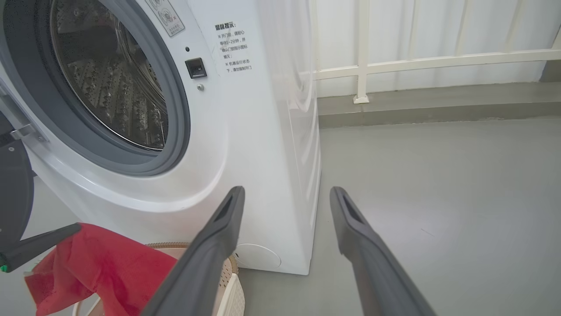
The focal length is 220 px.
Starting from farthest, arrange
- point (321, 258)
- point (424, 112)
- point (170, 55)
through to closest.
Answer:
1. point (424, 112)
2. point (321, 258)
3. point (170, 55)

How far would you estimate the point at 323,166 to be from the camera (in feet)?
2.524

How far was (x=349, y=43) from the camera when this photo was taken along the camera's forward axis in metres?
0.894

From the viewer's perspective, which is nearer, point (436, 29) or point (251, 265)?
point (251, 265)

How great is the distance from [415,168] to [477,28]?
0.644m

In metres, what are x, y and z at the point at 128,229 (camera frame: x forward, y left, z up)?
(0.485, 0.351, -0.124)

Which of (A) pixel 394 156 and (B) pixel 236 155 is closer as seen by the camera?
(B) pixel 236 155

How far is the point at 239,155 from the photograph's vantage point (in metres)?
0.284

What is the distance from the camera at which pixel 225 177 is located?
0.315m

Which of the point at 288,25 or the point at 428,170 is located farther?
the point at 428,170

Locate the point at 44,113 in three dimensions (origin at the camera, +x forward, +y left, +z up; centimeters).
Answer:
(34.3, 40.0, 10.4)

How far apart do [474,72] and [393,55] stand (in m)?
0.370

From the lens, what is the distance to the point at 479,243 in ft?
1.428

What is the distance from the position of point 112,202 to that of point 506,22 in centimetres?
137.5

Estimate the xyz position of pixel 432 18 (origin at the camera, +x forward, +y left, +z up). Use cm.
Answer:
(79.8, -57.5, 60.0)

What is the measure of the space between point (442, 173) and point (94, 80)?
964mm

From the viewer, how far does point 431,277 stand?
404 millimetres

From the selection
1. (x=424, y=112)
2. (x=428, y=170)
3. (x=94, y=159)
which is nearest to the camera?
(x=94, y=159)

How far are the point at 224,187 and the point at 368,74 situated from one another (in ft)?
3.189

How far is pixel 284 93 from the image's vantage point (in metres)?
0.257

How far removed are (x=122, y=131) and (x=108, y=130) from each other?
0.114 meters

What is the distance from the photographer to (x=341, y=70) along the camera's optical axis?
0.940 metres

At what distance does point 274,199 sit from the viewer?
0.321m
